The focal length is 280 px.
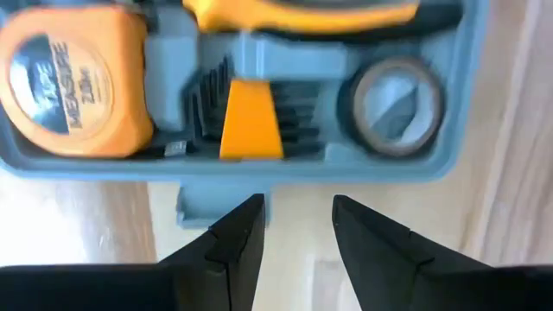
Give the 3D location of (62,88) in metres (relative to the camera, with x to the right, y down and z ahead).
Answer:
(-0.083, -0.027, 0.106)

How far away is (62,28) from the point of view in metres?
0.100

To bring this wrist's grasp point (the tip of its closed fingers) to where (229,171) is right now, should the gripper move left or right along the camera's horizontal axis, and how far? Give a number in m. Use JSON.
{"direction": "left", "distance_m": 0.032}

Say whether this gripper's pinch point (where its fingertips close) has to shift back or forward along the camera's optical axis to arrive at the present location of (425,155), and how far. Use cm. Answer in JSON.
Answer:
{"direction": "forward", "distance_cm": 2.0}

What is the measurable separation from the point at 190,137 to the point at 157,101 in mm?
20

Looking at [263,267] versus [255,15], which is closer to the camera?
[255,15]

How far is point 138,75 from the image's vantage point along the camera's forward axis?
11.0 centimetres

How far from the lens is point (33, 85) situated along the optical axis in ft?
0.349

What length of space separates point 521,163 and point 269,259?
146mm

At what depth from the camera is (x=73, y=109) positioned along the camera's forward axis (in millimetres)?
109

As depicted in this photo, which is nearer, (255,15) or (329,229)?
(255,15)

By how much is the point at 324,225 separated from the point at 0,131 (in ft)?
0.512

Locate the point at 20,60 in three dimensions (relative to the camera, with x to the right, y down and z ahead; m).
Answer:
(-0.097, -0.036, 0.104)

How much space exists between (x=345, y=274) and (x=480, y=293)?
0.134 metres

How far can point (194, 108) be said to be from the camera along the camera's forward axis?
0.390 ft

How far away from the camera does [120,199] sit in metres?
0.154

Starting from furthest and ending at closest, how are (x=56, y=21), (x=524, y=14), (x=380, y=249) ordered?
(x=524, y=14) → (x=56, y=21) → (x=380, y=249)

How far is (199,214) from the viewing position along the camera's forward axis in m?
0.122

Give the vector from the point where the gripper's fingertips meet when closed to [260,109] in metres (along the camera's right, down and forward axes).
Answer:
(-0.018, -0.040, 0.009)

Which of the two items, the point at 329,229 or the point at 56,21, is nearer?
the point at 56,21

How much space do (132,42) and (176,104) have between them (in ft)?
0.089

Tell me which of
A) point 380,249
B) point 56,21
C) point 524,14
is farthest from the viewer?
point 524,14

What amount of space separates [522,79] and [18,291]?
188 millimetres

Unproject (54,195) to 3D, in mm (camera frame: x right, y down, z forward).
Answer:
(-125, 21, 154)

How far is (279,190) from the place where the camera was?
15.1 centimetres

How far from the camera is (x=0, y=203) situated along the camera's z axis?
6.12 inches

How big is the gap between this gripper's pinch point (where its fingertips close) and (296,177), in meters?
0.019
